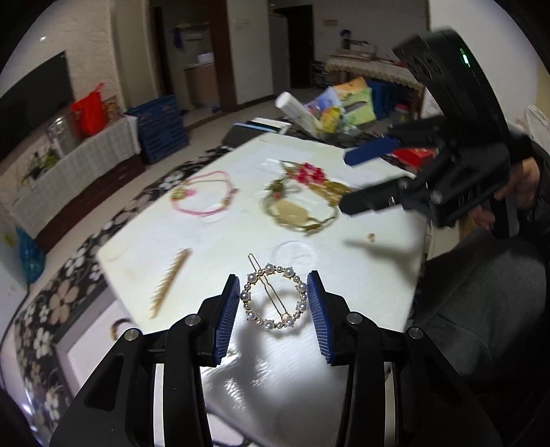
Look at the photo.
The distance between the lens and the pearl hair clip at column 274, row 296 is 5.5 inches.
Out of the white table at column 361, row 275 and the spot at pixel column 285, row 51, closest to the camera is the white table at column 361, row 275.
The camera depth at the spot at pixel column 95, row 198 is 44.6 inches.
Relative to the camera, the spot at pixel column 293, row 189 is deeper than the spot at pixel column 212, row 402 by 5.4 inches.
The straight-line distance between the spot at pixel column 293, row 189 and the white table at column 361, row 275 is 4.7 inches.
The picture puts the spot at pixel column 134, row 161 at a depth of 51.5 inches.
